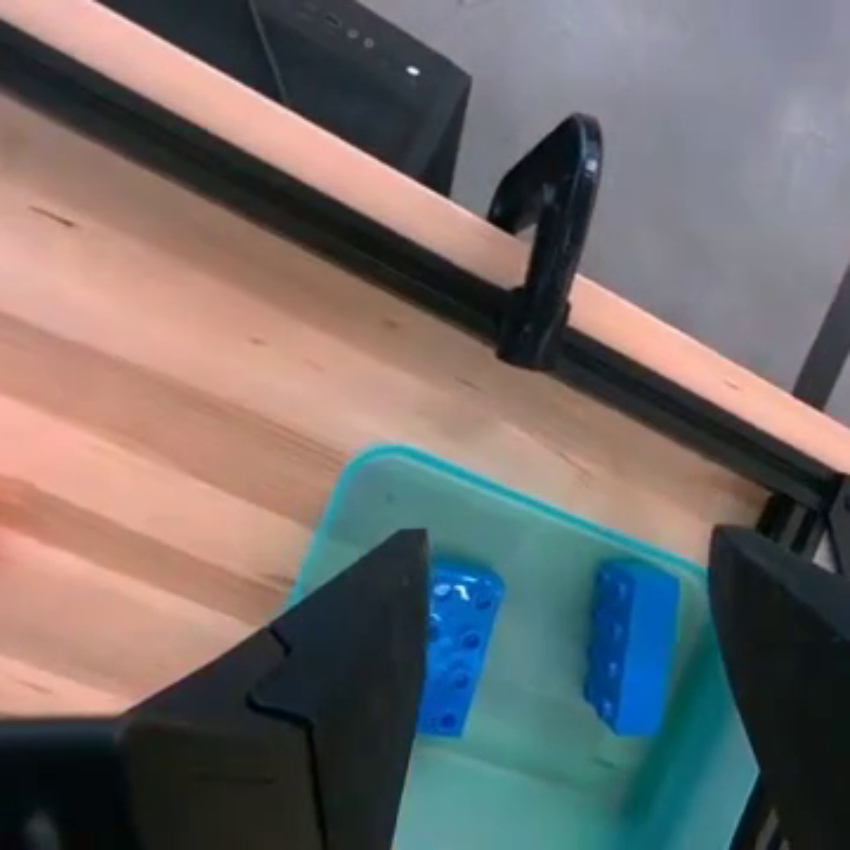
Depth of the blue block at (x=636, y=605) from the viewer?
approx. 31.1 cm
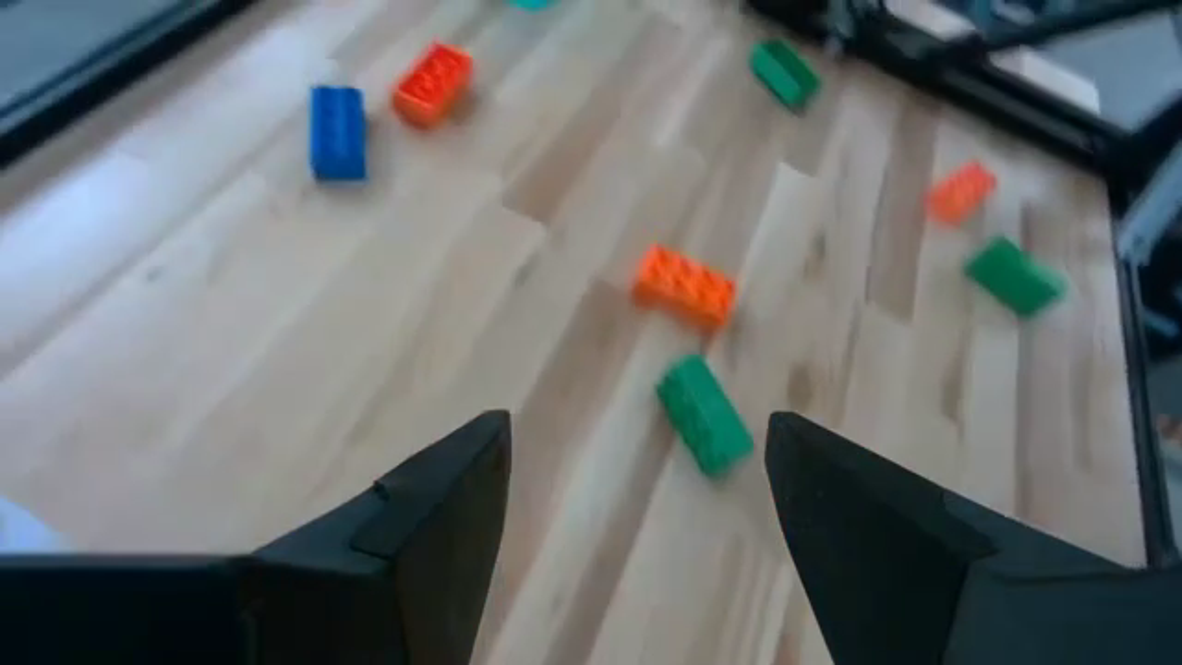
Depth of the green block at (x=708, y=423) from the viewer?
approx. 32.5 cm
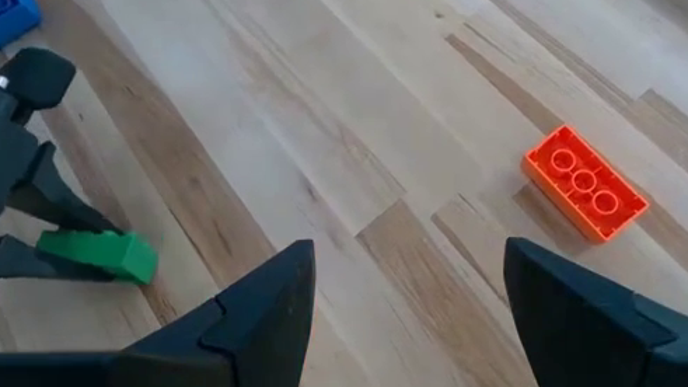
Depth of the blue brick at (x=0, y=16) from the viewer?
approx. 35.7 cm
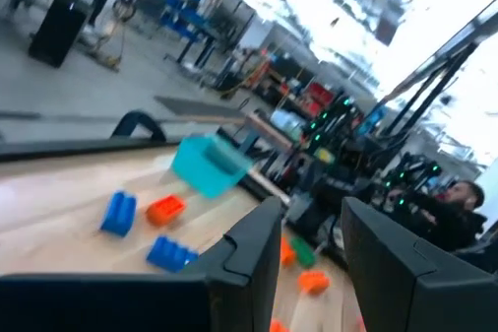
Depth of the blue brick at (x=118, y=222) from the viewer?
approx. 39.2 cm
